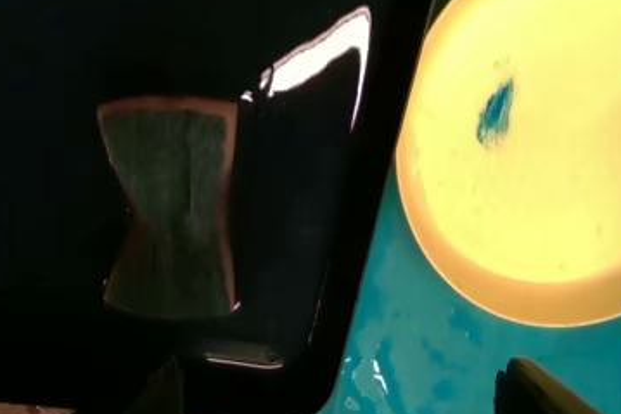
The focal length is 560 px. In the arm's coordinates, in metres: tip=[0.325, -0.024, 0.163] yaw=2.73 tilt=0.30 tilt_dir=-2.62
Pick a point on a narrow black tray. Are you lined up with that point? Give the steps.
Narrow black tray: pixel (47, 9)
Where the gripper would land: (274, 179)
Offset right in the image ≈ -0.091 m
Offset up in the image ≈ 0.073 m
Image right, in the arm's axes = (cos(yaw), sin(yaw)) = (cos(2.73), sin(2.73)) = (-0.916, 0.400)
Image up, in the arm's axes = (-sin(yaw), cos(yaw)) = (-0.400, -0.916)
Move = offset right × image right + offset up × image up = -0.091 × (-0.916, 0.400) + 0.073 × (-0.400, -0.916) = (0.054, -0.103) m
New position = tip + move = (0.325, -0.024) + (0.054, -0.103) = (0.379, -0.127) m
Length of the move = √(0.054² + (-0.103)²) = 0.116 m
Lined up (within 0.02 m)? 0.116 ≥ 0.02, so no
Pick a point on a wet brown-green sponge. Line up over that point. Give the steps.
Wet brown-green sponge: pixel (170, 208)
Where the gripper would land: (274, 179)
Offset right in the image ≈ -0.044 m
Offset up in the image ≈ -0.006 m
Image right, in the arm's axes = (cos(yaw), sin(yaw)) = (cos(2.73), sin(2.73)) = (-0.916, 0.400)
Image up, in the arm's axes = (-sin(yaw), cos(yaw)) = (-0.400, -0.916)
Move = offset right × image right + offset up × image up = -0.044 × (-0.916, 0.400) + (-0.006) × (-0.400, -0.916) = (0.043, -0.012) m
New position = tip + move = (0.325, -0.024) + (0.043, -0.012) = (0.368, -0.036) m
Length of the move = √(0.043² + (-0.012)²) = 0.045 m
Already lined up (within 0.02 m)? 0.045 ≥ 0.02, so no
